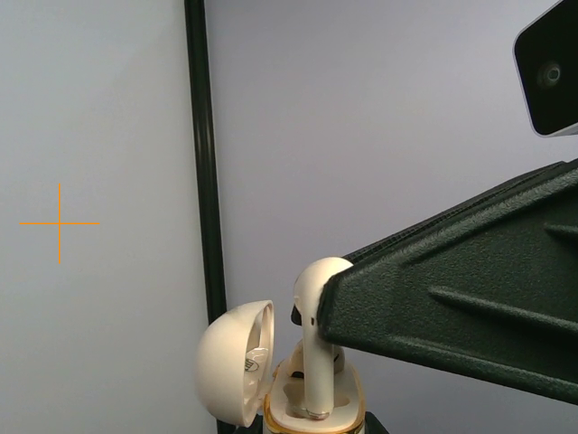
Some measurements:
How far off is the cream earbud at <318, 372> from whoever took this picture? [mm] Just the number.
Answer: 81
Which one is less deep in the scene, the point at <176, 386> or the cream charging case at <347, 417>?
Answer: cream charging case at <347, 417>
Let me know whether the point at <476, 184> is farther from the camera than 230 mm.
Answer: Yep
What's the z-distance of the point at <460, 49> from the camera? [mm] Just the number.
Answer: 541
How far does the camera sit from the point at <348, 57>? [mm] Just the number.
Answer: 639
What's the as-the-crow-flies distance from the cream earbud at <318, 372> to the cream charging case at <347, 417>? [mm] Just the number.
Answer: 12
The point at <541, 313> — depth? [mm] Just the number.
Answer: 80
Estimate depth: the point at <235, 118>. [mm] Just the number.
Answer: 787
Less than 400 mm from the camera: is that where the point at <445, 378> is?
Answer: Nope
